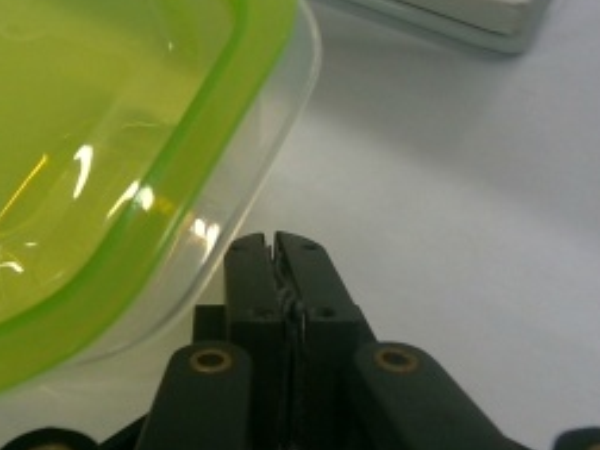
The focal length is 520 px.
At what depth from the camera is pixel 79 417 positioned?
0.310 feet

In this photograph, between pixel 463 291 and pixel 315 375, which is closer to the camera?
pixel 315 375

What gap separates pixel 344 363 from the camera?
0.076 metres

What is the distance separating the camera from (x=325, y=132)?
143 millimetres

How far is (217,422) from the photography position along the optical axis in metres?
0.058

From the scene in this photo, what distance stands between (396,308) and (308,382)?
5.0 cm

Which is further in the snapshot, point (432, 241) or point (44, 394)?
point (432, 241)

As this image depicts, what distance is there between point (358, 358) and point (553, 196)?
0.082 m

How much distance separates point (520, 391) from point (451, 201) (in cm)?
4.6

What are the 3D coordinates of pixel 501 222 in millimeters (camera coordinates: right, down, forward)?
(46, 0, 130)

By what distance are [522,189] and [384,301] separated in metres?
0.044

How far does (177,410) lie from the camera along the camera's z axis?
0.059 metres

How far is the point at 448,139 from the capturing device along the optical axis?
140 millimetres

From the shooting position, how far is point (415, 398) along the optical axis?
2.56 inches

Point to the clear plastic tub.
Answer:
(8,177)

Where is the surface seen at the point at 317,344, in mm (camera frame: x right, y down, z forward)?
(2, 18, 77)

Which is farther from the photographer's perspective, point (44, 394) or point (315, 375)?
point (44, 394)

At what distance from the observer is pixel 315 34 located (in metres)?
0.152
